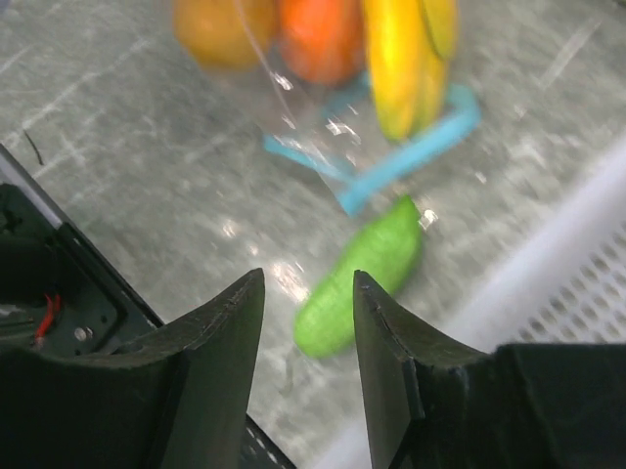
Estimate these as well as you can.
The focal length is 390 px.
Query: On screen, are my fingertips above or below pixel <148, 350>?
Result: The fingertips appear above pixel <148, 350> in the camera image.
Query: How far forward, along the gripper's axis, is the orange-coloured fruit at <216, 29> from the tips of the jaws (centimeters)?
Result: It's 15.2 cm.
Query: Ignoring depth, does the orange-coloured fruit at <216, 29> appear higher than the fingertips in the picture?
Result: Yes.
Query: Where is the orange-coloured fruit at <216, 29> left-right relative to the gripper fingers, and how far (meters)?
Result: 0.057 m left, more or less.
